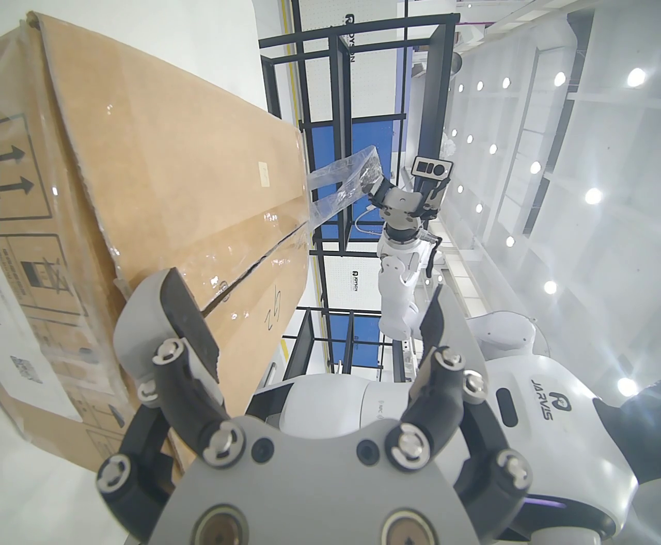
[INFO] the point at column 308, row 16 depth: 2.233 m
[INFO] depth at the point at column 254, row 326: 0.224 m
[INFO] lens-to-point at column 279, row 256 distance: 0.277 m
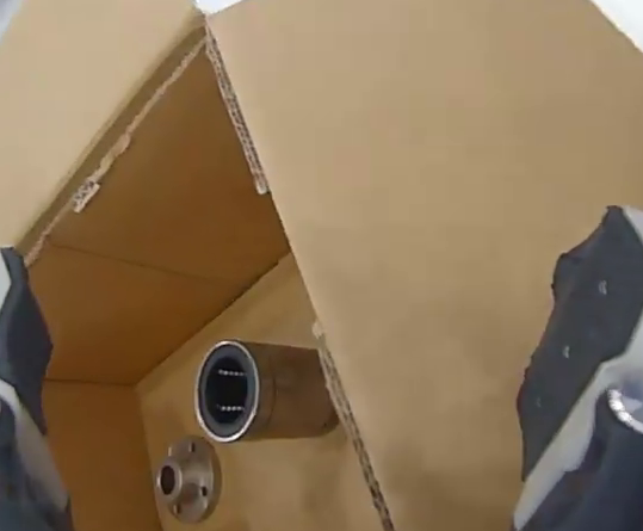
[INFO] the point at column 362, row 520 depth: 0.312 m
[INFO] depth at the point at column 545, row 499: 0.075 m
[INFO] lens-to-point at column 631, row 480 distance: 0.069 m
